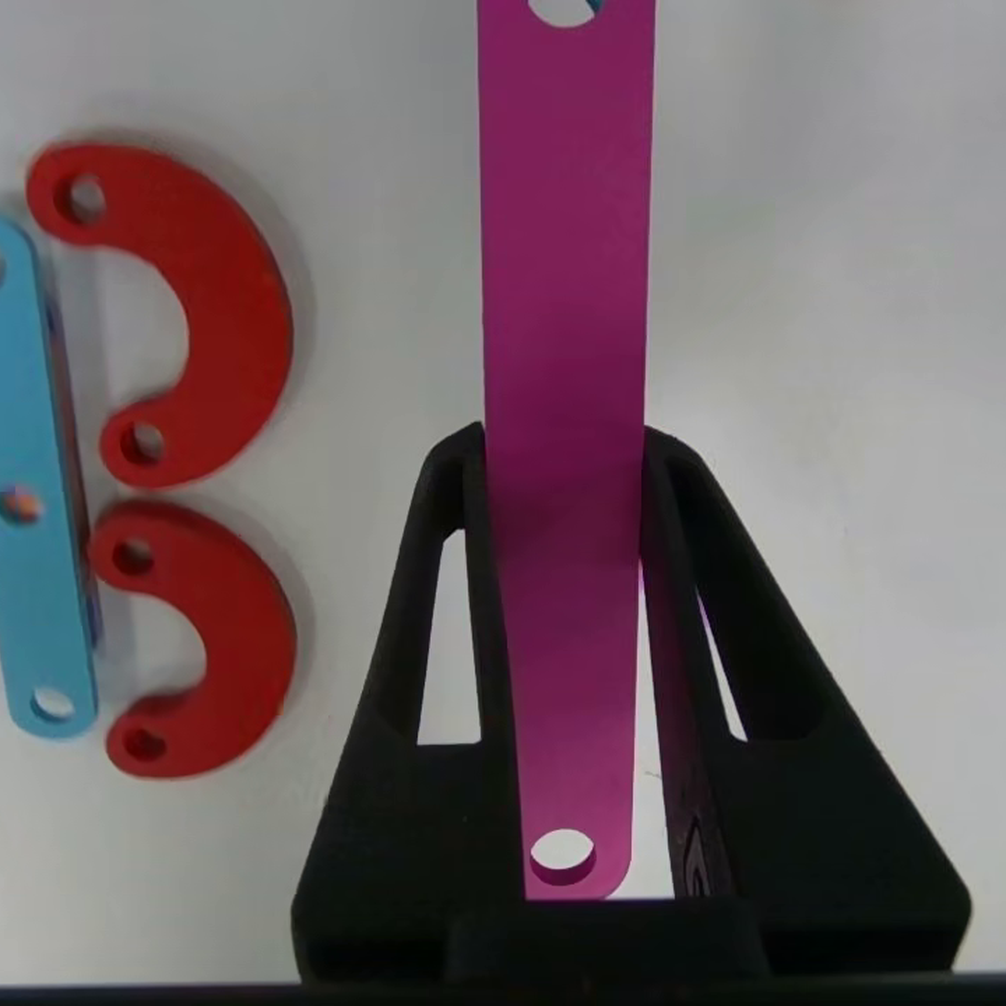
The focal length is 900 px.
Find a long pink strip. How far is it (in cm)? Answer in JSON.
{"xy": [567, 280], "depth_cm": 11.3}
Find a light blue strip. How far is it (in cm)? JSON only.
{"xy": [14, 474], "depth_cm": 19.1}
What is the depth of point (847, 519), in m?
0.213
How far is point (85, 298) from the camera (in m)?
0.189
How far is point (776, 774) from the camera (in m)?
0.077
